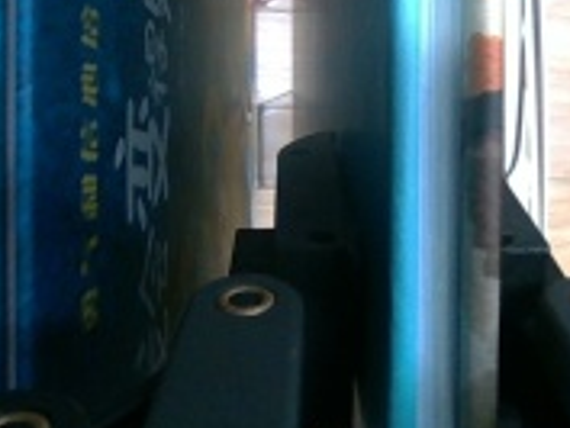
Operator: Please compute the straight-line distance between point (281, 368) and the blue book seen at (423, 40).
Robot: About 1.3in
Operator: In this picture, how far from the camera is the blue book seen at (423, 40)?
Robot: About 2.6in
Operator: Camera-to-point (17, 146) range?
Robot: About 3.1in
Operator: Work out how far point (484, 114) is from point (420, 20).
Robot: About 0.4in
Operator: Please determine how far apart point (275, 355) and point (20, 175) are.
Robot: About 1.4in
